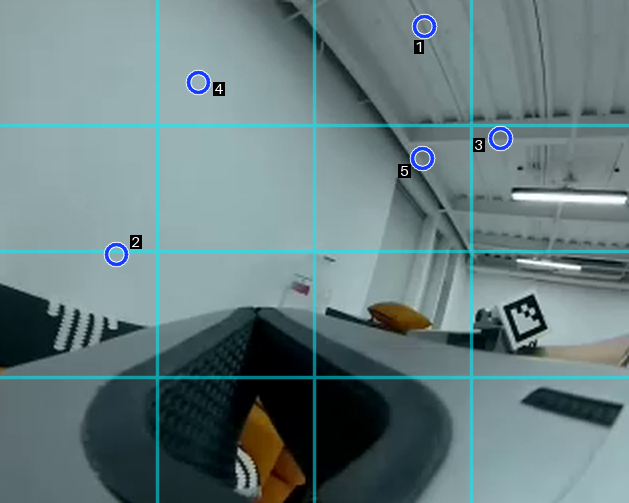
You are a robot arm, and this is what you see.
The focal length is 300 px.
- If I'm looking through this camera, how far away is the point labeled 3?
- 6.7 feet.
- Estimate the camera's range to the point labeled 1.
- 4.8 feet.
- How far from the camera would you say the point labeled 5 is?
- 8.8 feet.
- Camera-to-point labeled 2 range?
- 3.4 feet.
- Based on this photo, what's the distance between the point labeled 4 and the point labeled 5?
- 7.1 feet.
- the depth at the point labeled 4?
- 3.6 feet.
